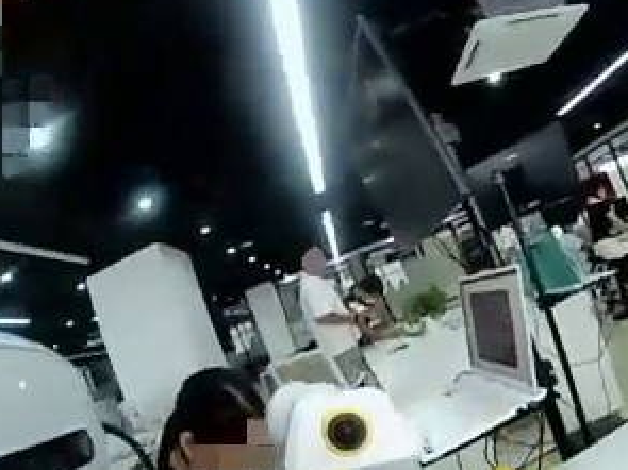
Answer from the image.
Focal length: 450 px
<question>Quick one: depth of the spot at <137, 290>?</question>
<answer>Approx. 487.8 cm</answer>
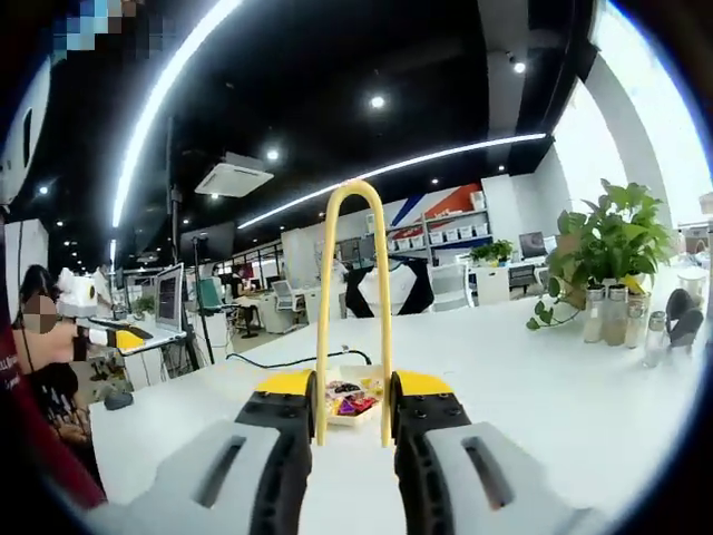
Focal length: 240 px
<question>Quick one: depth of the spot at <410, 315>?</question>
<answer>Approx. 102.1 cm</answer>
